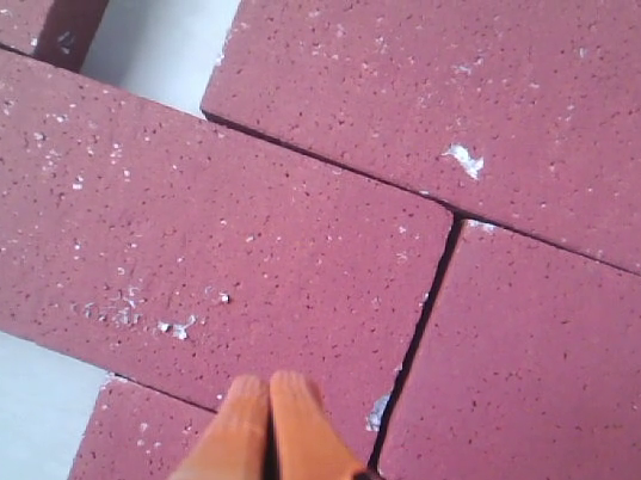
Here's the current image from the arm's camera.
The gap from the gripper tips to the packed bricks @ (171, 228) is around 15.5 cm.
